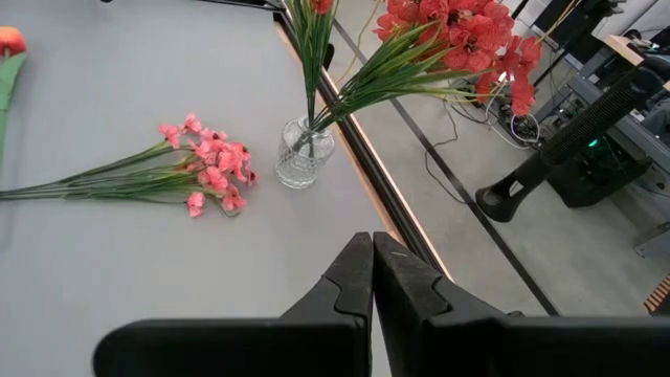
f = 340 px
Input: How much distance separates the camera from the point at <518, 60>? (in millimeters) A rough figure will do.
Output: 281 mm
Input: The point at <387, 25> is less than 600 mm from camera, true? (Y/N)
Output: Y
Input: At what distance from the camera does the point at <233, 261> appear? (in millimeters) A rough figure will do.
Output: 395 mm
